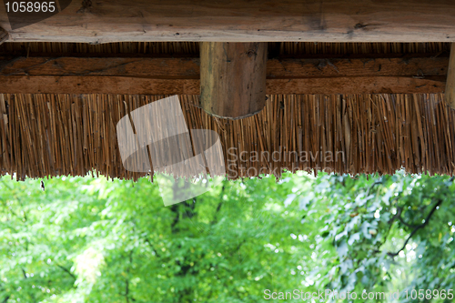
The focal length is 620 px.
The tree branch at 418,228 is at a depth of 424 cm.
